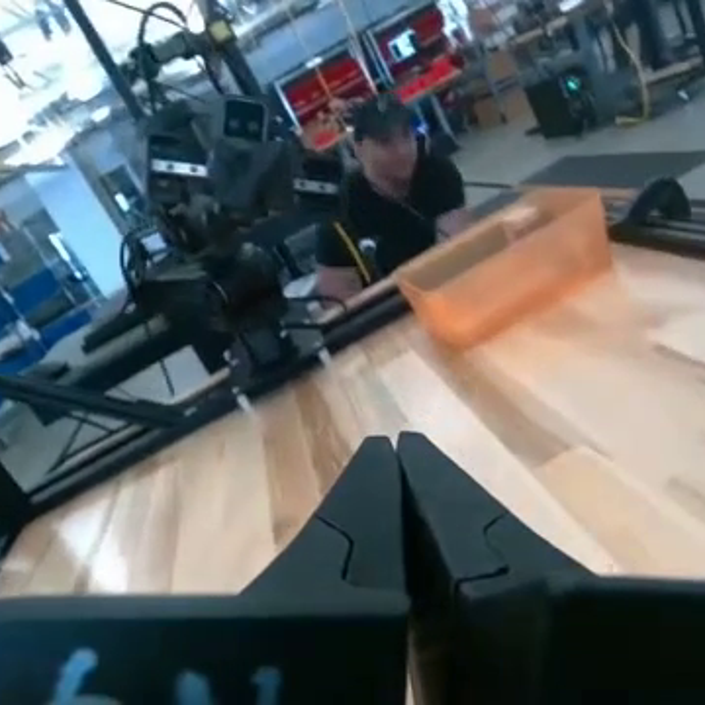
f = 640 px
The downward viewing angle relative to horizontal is 20°.
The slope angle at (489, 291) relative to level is 86°.
